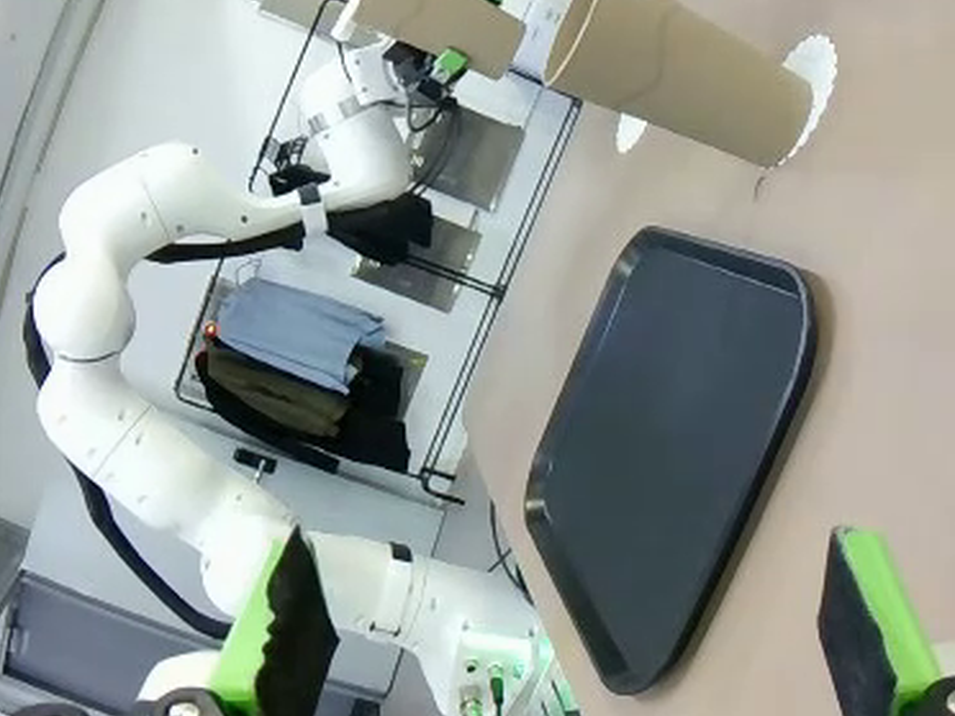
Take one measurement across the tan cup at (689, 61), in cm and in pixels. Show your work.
Actual size ≈ 7.1 cm
Endpoints: (658, 124), (710, 20)
Size in pixels = sqrt((710 - 658)^2 + (124 - 20)^2) = 116 px
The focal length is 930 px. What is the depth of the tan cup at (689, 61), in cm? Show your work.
Distance = focal length * actual size / size in pixels = 930 * 7.1 / 116 = 56.9 cm
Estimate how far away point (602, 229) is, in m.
0.899
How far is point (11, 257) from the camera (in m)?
3.839
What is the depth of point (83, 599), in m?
4.071
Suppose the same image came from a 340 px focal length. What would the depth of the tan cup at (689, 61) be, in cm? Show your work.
Distance = focal length * actual size / size in pixels = 340 * 7.1 / 116 = 20.8 cm
